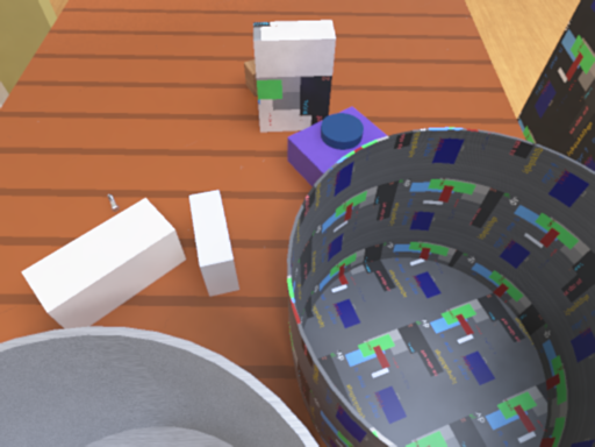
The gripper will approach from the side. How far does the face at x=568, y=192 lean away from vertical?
Roughly 0°

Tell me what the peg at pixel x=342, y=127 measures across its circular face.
Roughly 3.9 centimetres

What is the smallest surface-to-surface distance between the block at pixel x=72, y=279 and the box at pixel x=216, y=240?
Roughly 1.4 centimetres

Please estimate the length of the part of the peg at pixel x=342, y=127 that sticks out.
Roughly 1.0 centimetres

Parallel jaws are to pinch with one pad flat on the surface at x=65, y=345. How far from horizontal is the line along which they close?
Roughly 1°

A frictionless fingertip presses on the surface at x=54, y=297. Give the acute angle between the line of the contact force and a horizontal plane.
Roughly 90°

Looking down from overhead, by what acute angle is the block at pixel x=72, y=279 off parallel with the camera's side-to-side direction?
Roughly 43°

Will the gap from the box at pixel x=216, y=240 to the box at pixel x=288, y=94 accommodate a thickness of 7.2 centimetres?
Yes

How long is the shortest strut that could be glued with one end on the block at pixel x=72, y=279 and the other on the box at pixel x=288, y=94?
Roughly 15.0 centimetres

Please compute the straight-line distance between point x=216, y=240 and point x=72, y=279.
Roughly 10.2 centimetres

